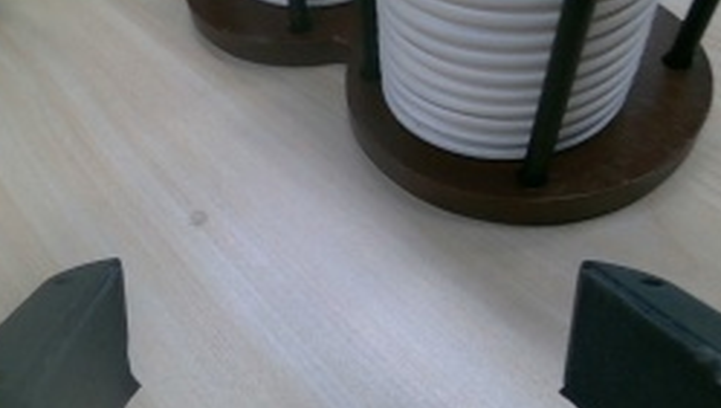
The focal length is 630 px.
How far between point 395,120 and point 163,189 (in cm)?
7.8

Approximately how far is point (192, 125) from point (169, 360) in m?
0.09

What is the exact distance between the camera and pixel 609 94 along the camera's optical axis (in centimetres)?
17.7

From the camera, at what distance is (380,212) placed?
0.19 metres

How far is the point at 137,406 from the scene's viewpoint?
155 mm

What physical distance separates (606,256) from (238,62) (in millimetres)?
146

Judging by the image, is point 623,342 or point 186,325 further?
point 186,325

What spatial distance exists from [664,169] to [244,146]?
125mm

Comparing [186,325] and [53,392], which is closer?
[53,392]

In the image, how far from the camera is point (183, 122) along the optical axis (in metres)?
0.22

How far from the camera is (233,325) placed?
0.17 m

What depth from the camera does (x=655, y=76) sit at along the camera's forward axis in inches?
7.82

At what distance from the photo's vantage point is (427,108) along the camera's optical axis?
7.06 inches

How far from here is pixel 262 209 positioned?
0.635ft

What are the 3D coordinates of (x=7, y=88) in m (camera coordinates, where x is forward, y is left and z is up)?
(0.244, 0.143, 0.047)

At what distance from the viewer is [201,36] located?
0.25 metres

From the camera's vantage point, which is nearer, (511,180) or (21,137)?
(511,180)

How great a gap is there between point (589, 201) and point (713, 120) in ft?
0.19

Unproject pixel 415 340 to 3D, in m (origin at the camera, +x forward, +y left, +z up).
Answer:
(0.162, -0.014, -0.035)

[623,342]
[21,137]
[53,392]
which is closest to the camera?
[53,392]

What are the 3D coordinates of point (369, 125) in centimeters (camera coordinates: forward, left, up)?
(19.7, -0.2, 2.4)

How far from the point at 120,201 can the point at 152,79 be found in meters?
0.06

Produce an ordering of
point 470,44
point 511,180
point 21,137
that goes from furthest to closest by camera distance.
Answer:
1. point 21,137
2. point 511,180
3. point 470,44
